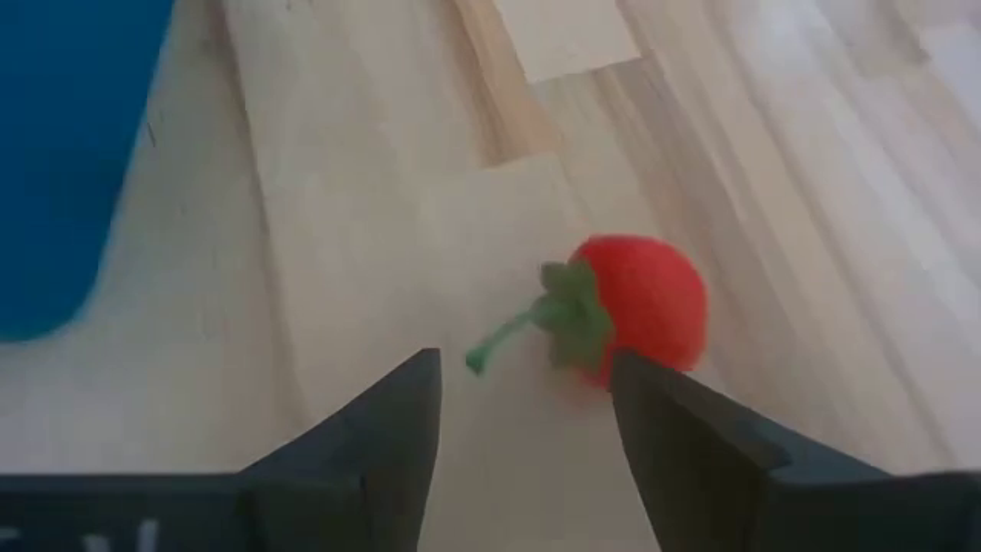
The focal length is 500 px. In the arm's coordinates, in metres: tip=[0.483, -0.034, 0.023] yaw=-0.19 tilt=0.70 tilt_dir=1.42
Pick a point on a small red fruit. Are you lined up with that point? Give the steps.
Small red fruit: at (644, 304)
Going straight down, the gripper lands at: (527, 382)
Gap right in the image ≈ 0.026 m
Gap up in the image ≈ 0.014 m
Image right, in the arm's axes = (cos(yaw), sin(yaw)) = (cos(-0.19), sin(-0.19)) = (0.982, -0.189)
Image up, in the arm's axes = (-sin(yaw), cos(yaw)) = (0.189, 0.982)
Move = gap right * image right + gap up * image up = 0.026 * (0.982, -0.189) + 0.014 * (0.189, 0.982) = (0.028, 0.009) m
Goal = tip + move = (0.483, -0.034) + (0.028, 0.009) = (0.511, -0.025) m
Distance to move = sqrt(0.028^2 + 0.009^2) = 0.029 m
Lined up (within 0.02 m)? 0.029 >= 0.02, so no
